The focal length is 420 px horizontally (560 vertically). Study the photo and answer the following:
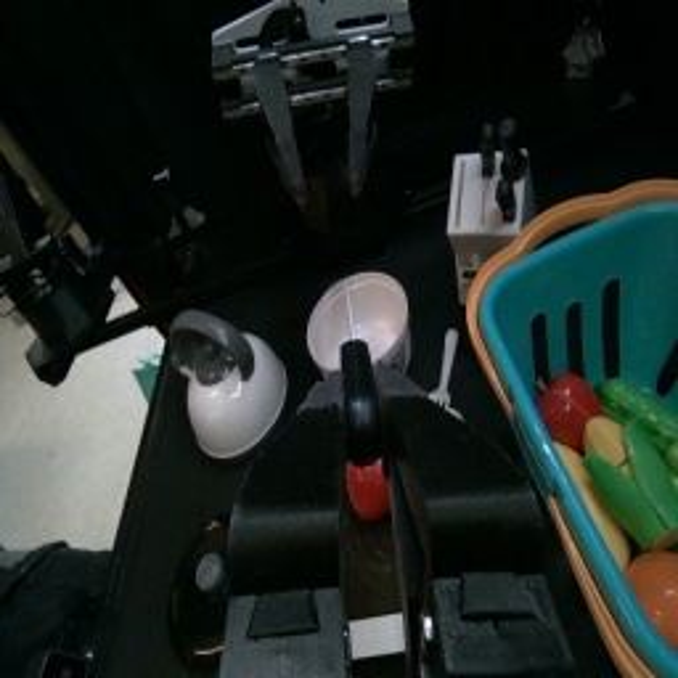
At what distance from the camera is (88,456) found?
5.240 ft

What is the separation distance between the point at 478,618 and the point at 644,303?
15.51 inches

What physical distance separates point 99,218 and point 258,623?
2.457ft

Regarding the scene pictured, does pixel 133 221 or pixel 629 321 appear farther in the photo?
pixel 133 221

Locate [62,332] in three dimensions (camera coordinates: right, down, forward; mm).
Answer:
(-431, -10, 642)

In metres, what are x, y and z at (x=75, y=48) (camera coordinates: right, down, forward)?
(-0.371, -0.307, 0.578)

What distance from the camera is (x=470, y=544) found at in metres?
0.07

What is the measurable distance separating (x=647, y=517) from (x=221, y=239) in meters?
0.65

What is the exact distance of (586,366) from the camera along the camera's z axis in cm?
39.2

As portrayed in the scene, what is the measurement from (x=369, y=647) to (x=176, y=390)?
413 millimetres

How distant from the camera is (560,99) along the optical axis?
660mm

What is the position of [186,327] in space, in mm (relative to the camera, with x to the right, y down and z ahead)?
(-163, -11, 442)

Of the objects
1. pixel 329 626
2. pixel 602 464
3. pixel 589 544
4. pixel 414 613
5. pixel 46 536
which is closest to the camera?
pixel 329 626

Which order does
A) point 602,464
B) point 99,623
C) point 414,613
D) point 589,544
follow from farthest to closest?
1. point 99,623
2. point 602,464
3. point 589,544
4. point 414,613

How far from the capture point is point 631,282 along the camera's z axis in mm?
366

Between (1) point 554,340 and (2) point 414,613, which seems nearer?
(2) point 414,613

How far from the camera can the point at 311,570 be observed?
7.2 centimetres

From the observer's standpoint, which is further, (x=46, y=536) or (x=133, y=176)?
(x=46, y=536)

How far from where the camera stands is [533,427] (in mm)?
263

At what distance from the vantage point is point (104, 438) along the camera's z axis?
5.325 feet

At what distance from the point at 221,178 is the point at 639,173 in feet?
1.97

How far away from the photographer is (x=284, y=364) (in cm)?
54.9

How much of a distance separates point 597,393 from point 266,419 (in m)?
0.34
